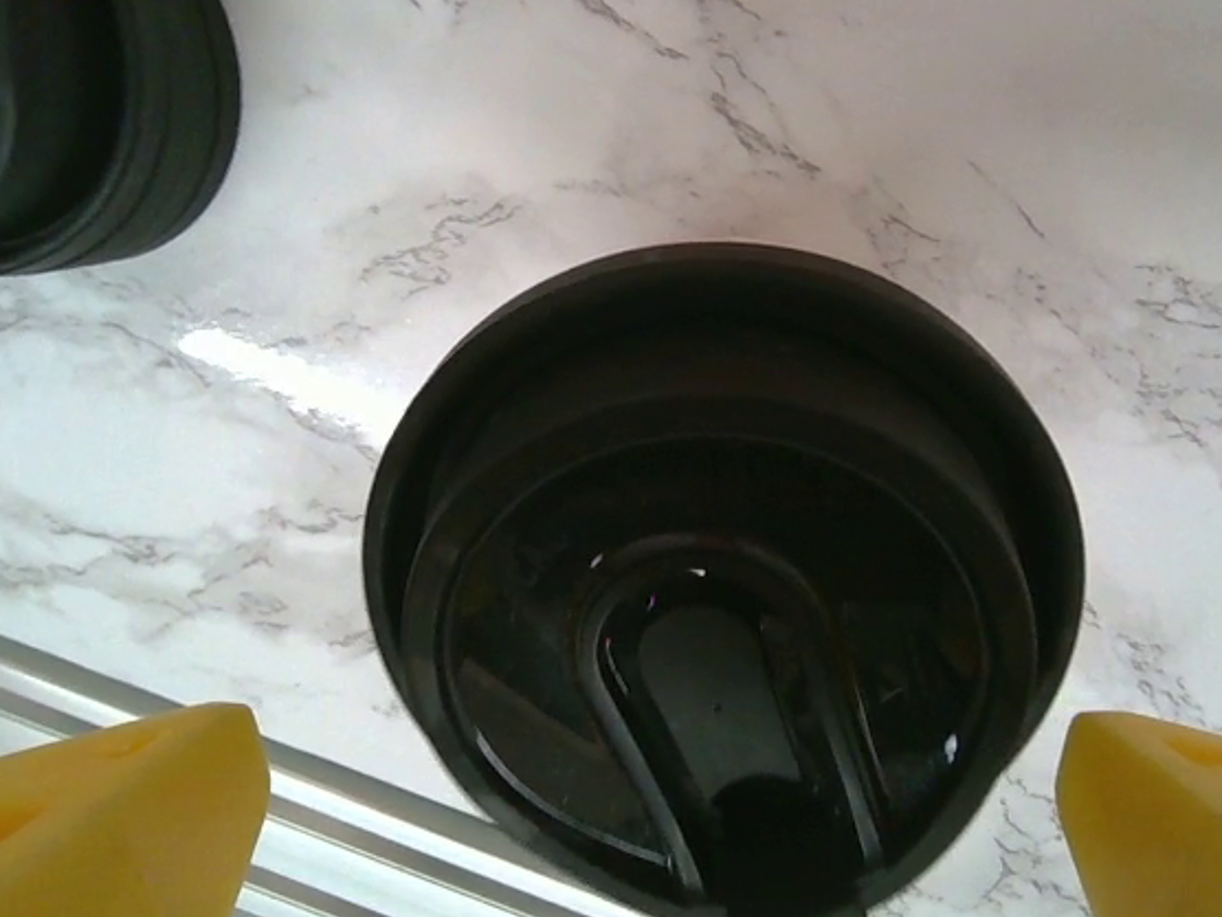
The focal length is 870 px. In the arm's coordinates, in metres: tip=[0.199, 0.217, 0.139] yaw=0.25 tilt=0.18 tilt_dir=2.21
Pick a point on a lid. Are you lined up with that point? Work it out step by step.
Lid: at (724, 586)
Spot straight below the gripper: (668, 702)
Error right in the picture ≈ 0.006 m
Error up in the picture ≈ 0.016 m
Picture right, in the arm's axes = (cos(yaw), sin(yaw)) = (cos(0.25), sin(0.25)) = (0.969, 0.247)
Picture up, in the arm's axes = (-sin(yaw), cos(yaw)) = (-0.247, 0.969)
Move = error right * picture right + error up * picture up = 0.006 * (0.969, 0.247) + 0.016 * (-0.247, 0.969) = (0.002, 0.017) m
Target = tip + move = (0.199, 0.217) + (0.002, 0.017) = (0.201, 0.234) m
Distance to move = sqrt(0.002^2 + 0.017^2) = 0.017 m
Lined up (within 0.02 m)? 0.017 < 0.02, so yes
